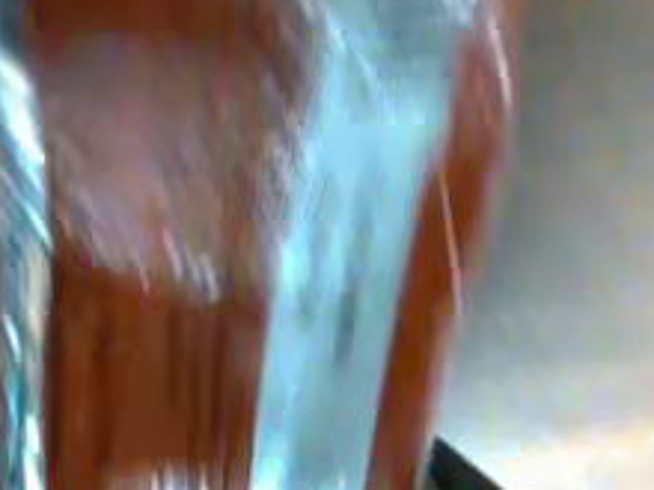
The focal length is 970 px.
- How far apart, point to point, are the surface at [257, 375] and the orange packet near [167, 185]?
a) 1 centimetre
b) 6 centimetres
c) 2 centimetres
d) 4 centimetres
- c) 2 centimetres
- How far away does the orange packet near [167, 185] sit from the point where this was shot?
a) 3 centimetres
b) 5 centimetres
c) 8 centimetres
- c) 8 centimetres
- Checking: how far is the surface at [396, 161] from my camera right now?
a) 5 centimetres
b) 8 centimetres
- b) 8 centimetres
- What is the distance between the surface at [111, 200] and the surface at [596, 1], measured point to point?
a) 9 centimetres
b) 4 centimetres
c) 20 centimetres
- b) 4 centimetres
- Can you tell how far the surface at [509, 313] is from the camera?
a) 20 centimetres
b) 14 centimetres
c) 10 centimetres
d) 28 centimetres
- c) 10 centimetres
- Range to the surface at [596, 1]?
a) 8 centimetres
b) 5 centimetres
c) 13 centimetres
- a) 8 centimetres
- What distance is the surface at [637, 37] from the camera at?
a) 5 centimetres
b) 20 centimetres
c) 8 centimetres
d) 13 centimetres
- c) 8 centimetres
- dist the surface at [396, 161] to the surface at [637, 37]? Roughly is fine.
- 2 centimetres
